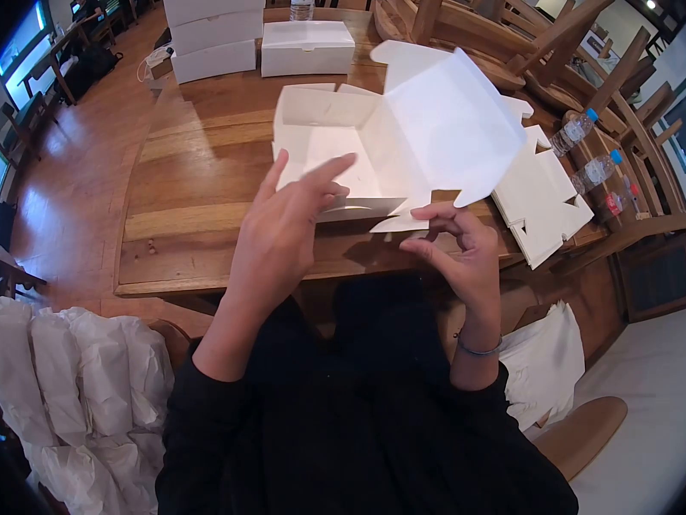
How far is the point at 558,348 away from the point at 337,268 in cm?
65.9

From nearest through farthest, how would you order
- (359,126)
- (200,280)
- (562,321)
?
(200,280) < (359,126) < (562,321)

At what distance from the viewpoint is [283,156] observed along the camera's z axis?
23.3cm

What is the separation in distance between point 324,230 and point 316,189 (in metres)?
0.118

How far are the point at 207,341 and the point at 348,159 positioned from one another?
0.746 ft

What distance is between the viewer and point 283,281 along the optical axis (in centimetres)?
20.8

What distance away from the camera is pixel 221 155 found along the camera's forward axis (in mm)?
324

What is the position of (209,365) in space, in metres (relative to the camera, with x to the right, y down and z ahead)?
(-0.146, 0.116, 0.242)

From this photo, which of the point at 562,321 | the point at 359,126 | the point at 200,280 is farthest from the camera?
the point at 562,321

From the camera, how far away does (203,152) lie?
12.62 inches

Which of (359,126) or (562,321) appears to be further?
(562,321)

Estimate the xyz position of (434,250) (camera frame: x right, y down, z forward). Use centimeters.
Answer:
(9.2, -0.7, 25.7)

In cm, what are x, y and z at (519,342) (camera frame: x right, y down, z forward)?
(40.7, 20.3, 49.0)

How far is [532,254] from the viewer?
33.1cm

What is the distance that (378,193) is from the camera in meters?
0.342

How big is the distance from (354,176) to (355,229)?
80mm

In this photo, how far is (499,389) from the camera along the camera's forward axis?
418 millimetres

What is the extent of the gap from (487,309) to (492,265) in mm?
53

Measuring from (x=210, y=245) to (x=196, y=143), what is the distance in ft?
0.558

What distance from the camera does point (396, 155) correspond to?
31.6 centimetres

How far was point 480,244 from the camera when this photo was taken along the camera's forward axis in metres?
0.230
